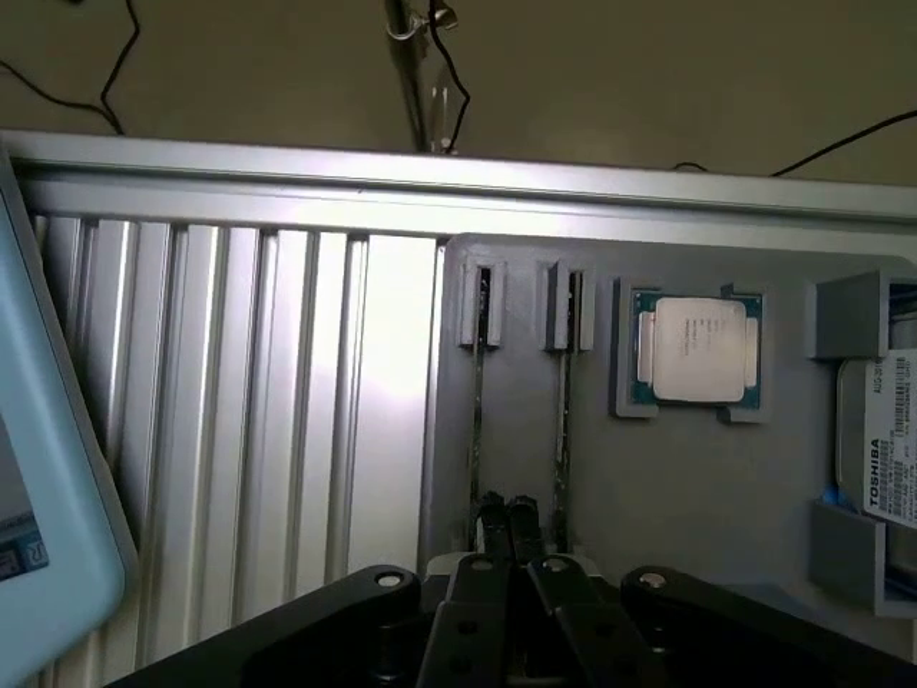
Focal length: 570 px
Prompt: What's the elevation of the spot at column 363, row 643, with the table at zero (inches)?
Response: It's 5.9 inches up.

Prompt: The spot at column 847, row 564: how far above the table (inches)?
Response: It's 1.3 inches up.

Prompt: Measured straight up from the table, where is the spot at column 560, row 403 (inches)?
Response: It's 0.7 inches up.

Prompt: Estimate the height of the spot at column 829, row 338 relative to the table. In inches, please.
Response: It's 0.7 inches up.

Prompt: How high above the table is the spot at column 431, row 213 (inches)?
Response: Its height is 0.0 inches.

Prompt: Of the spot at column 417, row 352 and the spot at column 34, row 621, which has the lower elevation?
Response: The spot at column 417, row 352 is lower.

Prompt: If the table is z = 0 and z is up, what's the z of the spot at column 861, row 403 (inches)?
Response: It's 1.2 inches up.

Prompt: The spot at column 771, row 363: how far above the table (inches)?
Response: It's 0.7 inches up.

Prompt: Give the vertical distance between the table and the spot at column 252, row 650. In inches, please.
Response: It's 6.5 inches up.

